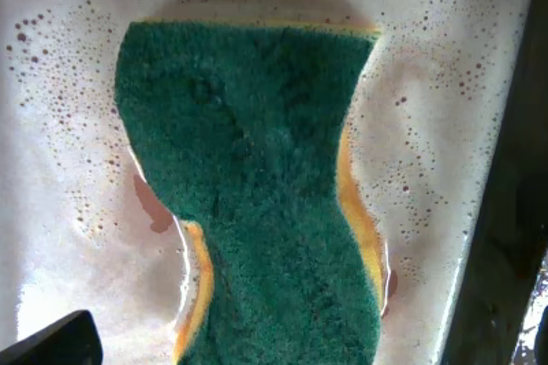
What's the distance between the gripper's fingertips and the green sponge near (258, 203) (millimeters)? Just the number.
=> 40
